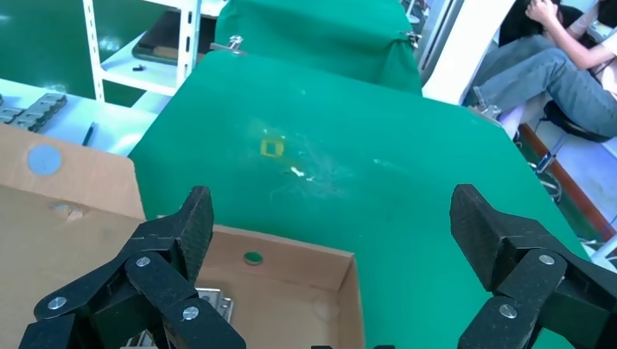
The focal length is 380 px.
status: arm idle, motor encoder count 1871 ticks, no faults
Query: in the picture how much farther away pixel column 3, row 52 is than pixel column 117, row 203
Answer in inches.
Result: 55.4
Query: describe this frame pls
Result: Black gripper fingers are over a green-covered work surface with an open cardboard box holding some metallic items at lower left, a white shelf behind and a person in jeans sitting at upper right.
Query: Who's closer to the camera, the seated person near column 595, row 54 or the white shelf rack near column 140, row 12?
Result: seated person
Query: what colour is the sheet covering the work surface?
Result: Green
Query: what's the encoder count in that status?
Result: The motor encoder count is 1871 ticks.
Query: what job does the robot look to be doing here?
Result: It looks like it's picking metal parts out of, or placing them into, an open box.
